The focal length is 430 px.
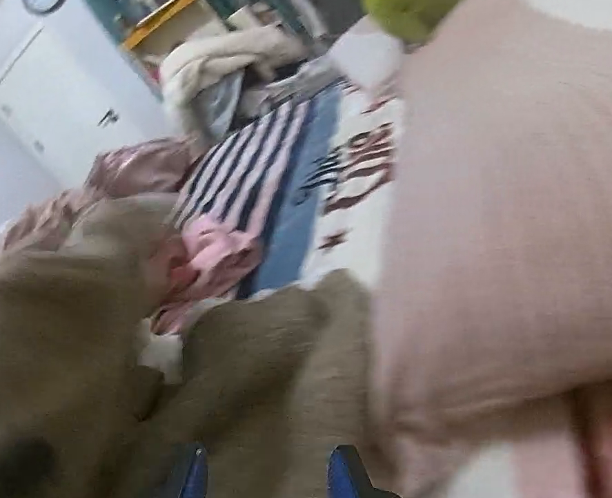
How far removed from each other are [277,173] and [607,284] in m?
0.645

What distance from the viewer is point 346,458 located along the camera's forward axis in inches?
3.96

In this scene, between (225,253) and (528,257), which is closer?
(528,257)

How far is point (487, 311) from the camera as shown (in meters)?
0.162

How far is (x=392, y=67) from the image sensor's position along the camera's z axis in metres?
0.714

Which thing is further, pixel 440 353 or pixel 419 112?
pixel 419 112

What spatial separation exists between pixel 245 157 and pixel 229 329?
2.456 feet

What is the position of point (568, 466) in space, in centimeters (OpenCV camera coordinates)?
(12.1, 8.6, 14.4)

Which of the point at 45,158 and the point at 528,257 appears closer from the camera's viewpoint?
the point at 528,257

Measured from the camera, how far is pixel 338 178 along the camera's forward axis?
1.816 feet

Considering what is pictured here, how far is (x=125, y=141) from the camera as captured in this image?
3.133 m

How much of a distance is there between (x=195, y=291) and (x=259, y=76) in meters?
1.590

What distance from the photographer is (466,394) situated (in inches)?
6.80

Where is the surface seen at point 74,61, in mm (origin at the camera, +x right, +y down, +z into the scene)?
(-1705, -1587, 2756)

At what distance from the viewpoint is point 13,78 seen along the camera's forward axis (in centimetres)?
276.2

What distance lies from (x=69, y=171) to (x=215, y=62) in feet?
7.410

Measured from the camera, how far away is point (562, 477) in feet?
0.466
